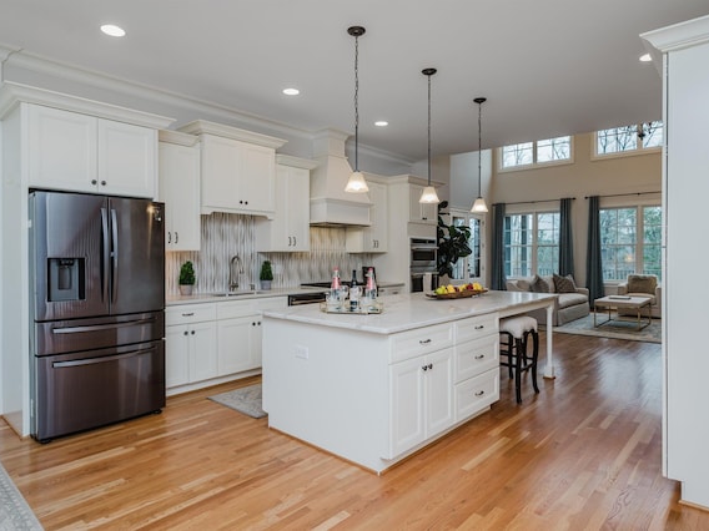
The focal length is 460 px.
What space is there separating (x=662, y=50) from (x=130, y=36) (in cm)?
331

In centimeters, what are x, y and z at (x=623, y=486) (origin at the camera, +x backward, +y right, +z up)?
(-251, 145, -119)

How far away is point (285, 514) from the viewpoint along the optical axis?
2.24 m

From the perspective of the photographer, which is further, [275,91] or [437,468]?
[275,91]

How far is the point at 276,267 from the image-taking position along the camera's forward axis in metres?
5.53

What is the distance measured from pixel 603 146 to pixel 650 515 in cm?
1003

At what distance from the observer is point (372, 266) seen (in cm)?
677

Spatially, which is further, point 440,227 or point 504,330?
point 440,227

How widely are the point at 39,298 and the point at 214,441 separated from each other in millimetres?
1503

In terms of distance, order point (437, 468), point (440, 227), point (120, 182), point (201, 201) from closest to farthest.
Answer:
1. point (437, 468)
2. point (120, 182)
3. point (201, 201)
4. point (440, 227)

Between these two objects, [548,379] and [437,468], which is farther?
[548,379]

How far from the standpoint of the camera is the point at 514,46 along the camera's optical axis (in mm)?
3499

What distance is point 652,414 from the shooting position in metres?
3.64

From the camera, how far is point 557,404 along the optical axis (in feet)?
12.8

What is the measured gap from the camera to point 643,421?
3.48m

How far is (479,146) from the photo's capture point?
6470mm

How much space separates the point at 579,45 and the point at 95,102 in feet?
11.7

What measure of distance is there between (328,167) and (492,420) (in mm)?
3428

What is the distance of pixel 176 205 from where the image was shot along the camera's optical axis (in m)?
4.21

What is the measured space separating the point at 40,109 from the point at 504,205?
1048 cm

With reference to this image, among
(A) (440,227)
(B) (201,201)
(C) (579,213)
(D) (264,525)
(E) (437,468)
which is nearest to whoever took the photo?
(D) (264,525)

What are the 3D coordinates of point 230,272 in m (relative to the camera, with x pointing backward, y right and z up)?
(-5.01, -1.35, -0.07)

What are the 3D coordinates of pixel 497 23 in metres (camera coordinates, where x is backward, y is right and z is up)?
(-3.15, 0.97, 1.64)
